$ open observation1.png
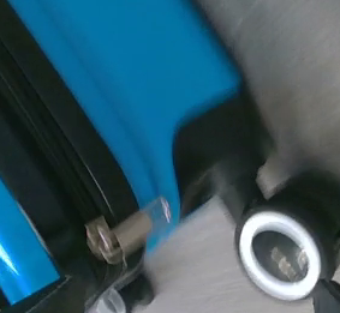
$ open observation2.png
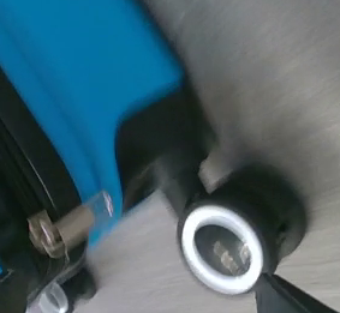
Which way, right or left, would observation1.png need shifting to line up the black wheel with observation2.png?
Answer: left
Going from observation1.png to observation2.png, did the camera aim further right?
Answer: yes
